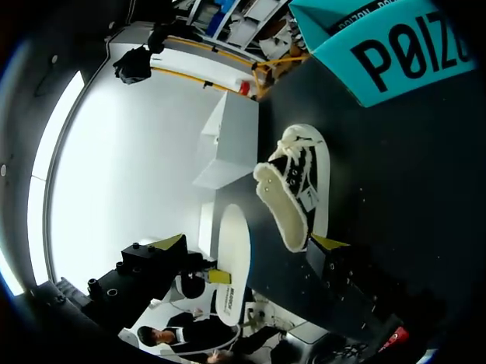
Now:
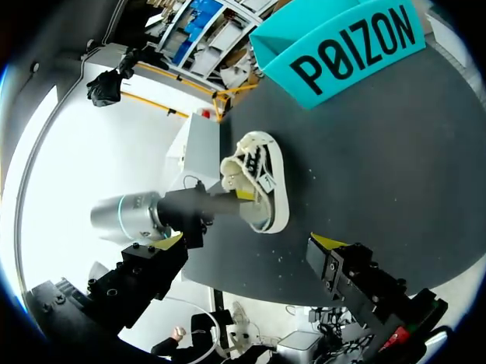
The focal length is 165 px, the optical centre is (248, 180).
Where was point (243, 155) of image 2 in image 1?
[284, 157]
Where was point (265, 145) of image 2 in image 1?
[312, 147]
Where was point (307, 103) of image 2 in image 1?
[366, 100]
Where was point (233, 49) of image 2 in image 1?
[271, 20]
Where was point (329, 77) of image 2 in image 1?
[398, 72]
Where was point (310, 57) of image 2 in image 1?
[378, 44]
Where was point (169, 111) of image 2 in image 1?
[205, 83]
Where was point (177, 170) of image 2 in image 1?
[212, 150]
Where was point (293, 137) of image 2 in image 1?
[346, 139]
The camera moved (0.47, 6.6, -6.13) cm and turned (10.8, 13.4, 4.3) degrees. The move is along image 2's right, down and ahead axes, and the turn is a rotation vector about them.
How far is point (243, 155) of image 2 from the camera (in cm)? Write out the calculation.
Same point in image 1: (284, 157)
Lens distortion: small
Without the rotation = (284, 157) rotated by (-10.8, -13.4, -4.3) degrees = (244, 187)
Shift in y = 187 − 155 = 32 px
Pixels from centre = 187 − 180 = 7 px
Depth = (focal length × move down − pixels from centre × move ahead) ÷ shift = (165 × 6.6 − 7 × (-6.13)) ÷ 32 = (1089 − (-42.91)) ÷ 32 = 1131.91 ÷ 32 = 35.4 cm
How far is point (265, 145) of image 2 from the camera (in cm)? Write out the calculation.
Same point in image 1: (312, 147)
Lens distortion: too large to triangulate
Estimated depth ≈ 36.4 cm
